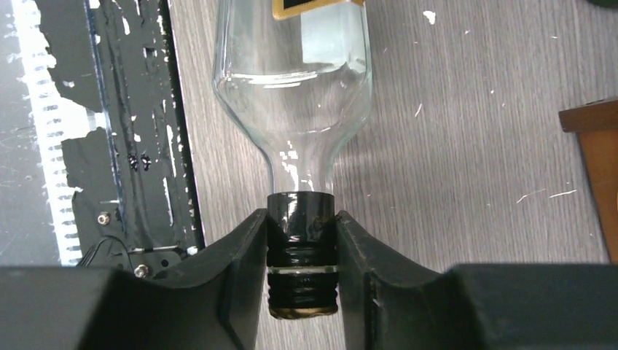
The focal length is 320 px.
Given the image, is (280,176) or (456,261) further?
(456,261)

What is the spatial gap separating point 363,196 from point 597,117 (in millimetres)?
147

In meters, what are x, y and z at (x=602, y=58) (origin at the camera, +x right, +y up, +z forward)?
(0.196, 0.079, 0.206)

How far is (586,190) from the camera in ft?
0.701

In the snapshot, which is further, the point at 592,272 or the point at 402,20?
the point at 402,20

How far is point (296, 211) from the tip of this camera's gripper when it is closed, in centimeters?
2.2

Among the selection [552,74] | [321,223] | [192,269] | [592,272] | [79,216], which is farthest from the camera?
[79,216]

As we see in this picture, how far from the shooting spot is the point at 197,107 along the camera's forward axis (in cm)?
24.6

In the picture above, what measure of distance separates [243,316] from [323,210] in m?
0.053

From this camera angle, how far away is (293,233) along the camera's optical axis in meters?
0.126

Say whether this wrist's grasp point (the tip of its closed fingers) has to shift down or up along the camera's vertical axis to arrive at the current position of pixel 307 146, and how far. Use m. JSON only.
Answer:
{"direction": "up", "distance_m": 0.031}

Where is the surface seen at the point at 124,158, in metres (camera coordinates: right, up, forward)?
(-0.148, 0.017, 0.256)

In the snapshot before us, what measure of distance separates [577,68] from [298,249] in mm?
227

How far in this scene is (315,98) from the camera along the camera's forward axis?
0.132 metres

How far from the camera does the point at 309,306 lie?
0.396 ft

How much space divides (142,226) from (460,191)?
0.250 m

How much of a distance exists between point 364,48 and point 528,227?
180mm

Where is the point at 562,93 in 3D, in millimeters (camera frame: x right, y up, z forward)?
(175, 58, 211)

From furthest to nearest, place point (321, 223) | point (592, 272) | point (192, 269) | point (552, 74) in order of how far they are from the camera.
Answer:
point (552, 74) → point (321, 223) → point (192, 269) → point (592, 272)

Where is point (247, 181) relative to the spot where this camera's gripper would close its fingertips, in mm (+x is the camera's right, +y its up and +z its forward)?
(-42, 16, 96)

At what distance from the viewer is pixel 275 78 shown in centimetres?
13.3

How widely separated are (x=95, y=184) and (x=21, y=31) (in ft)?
0.456

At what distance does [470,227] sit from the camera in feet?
0.743

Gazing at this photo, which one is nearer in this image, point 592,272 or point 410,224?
point 592,272

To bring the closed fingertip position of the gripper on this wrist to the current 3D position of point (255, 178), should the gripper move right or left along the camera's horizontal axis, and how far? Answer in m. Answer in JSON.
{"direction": "left", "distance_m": 0.036}

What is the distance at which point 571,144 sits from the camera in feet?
0.698

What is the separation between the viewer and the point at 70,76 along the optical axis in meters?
0.255
